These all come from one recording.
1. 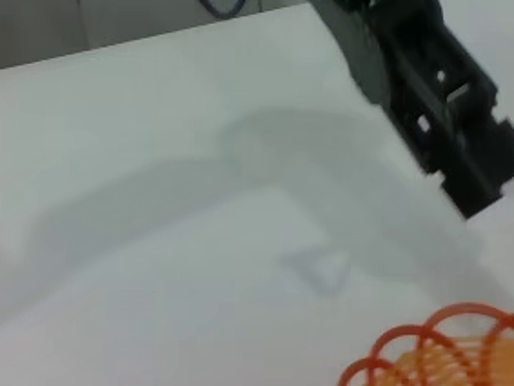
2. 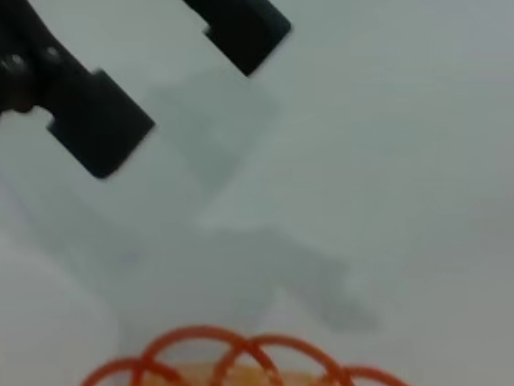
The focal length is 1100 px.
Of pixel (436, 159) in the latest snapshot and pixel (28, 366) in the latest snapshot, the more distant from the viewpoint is pixel (436, 159) in the latest snapshot.
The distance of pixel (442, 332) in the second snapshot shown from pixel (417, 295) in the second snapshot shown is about 2.0 cm.
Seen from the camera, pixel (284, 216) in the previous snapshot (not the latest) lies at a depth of 60.5 cm.
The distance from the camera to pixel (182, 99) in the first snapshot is 73.4 cm.
